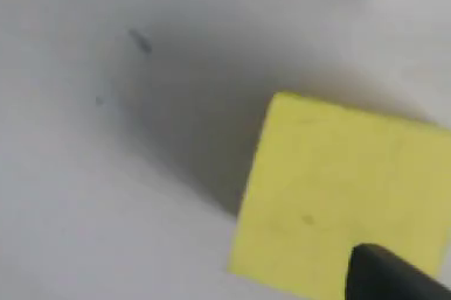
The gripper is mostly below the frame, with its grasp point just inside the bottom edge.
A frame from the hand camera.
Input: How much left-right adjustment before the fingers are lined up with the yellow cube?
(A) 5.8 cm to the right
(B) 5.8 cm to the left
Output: (A)
